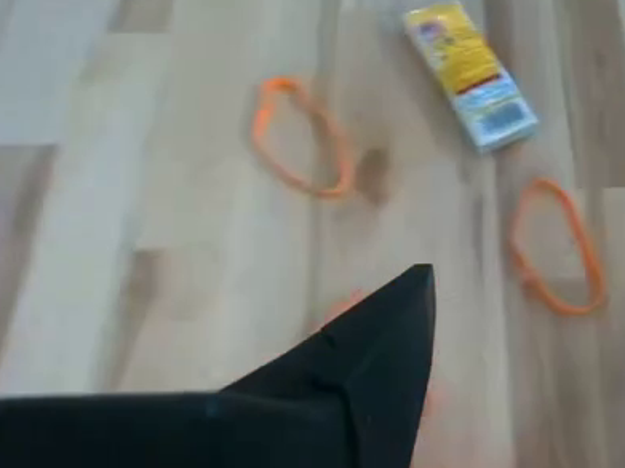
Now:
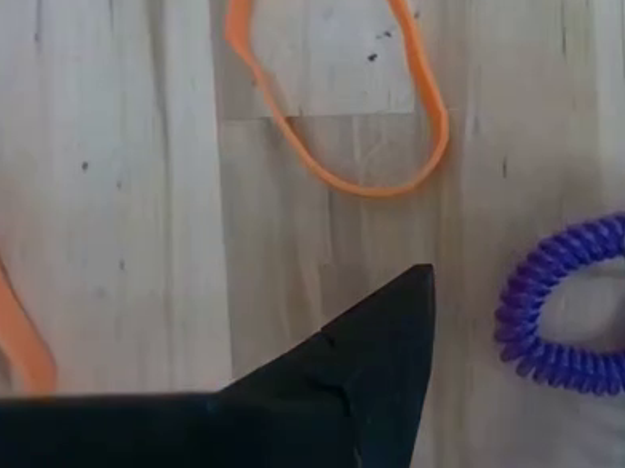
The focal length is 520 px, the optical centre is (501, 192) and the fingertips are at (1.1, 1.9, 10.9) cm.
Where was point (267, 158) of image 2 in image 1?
[524, 297]
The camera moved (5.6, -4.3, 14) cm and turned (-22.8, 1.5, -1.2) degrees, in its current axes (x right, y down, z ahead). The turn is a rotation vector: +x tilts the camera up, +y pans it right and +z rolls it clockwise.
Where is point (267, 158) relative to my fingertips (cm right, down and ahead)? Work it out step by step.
Match in image 1: (524, 297)
Lens distortion: small
Without the rotation = (524, 297) rotated by (22.8, -1.5, 1.2) degrees = (510, 88)
Disparity in x = 510 - 267 = 243 px
Pixels from centre = 510 - 501 = 9 px
Depth = (focal length × move right - pixels from centre × move ahead) / disparity = (520 × 5.6 - 9 × 14) / 243 = (2912 - 126) / 243 = 2786 / 243 = 11.5 cm
Right of the camera = (x - centre x) × depth / focal length = (267 - 501) × 11.5 / 520 = -5.2 cm
Down from the camera = (y - centre y) × depth / focal length = (158 - 192) × 11.5 / 520 = -0.8 cm
Offset = (right, down, depth) - fingertips = (-5.2, -0.8, 11.5) - (1.1, 1.9, 10.9) = (-6.3, -2.7, 0.6) cm
Between the fingers? no
